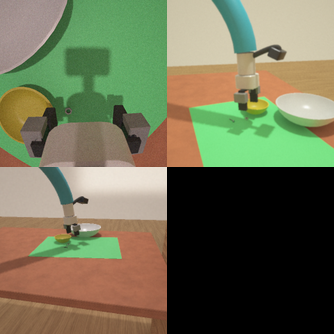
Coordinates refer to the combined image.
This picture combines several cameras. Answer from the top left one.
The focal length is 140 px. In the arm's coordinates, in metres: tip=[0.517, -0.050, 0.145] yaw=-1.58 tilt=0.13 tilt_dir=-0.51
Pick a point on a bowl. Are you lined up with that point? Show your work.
Bowl: at (19, 109)
Spot straight below the gripper: (81, 98)
Gap right in the image ≈ -0.097 m
Gap up in the image ≈ -0.011 m
Image right, in the arm's axes = (cos(yaw), sin(yaw)) = (cos(-1.58), sin(-1.58)) = (-0.009, -1.000)
Image up, in the arm's axes = (-sin(yaw), cos(yaw)) = (1.000, -0.009)
Move = gap right × image right + gap up × image up = -0.097 × (-0.009, -1.000) + (-0.011) × (1.000, -0.009) = (-0.010, 0.097) m
New position = tip + move = (0.517, -0.050) + (-0.010, 0.097) = (0.507, 0.047) m
Length of the move = √((-0.010)² + 0.097²) = 0.098 m
Lined up (within 0.02 m)? 0.098 ≥ 0.02, so no
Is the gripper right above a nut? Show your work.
Nut: at (68, 112)
Spot straight below the gripper: (81, 98)
Gap right in the image ≈ -0.021 m
Gap up in the image ≈ -0.020 m
Image right, in the arm's axes = (cos(yaw), sin(yaw)) = (cos(-1.58), sin(-1.58)) = (-0.009, -1.000)
Image up, in the arm's axes = (-sin(yaw), cos(yaw)) = (1.000, -0.009)
Move = gap right × image right + gap up × image up = -0.021 × (-0.009, -1.000) + (-0.020) × (1.000, -0.009) = (-0.020, 0.021) m
New position = tip + move = (0.517, -0.050) + (-0.020, 0.021) = (0.497, -0.029) m
Length of the move = √((-0.020)² + 0.021²) = 0.029 m
Lined up (within 0.02 m)? 0.029 ≥ 0.02, so no
